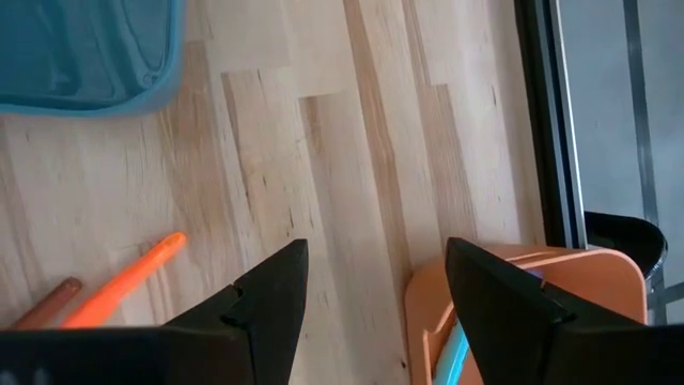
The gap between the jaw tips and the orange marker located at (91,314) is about 7.9 inches.
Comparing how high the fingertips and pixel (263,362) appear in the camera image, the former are higher.
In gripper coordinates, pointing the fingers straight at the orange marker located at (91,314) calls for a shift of 6.6 inches left and 3.4 inches down.
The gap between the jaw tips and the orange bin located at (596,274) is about 8.0 inches.
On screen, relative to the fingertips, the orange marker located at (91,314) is lower.
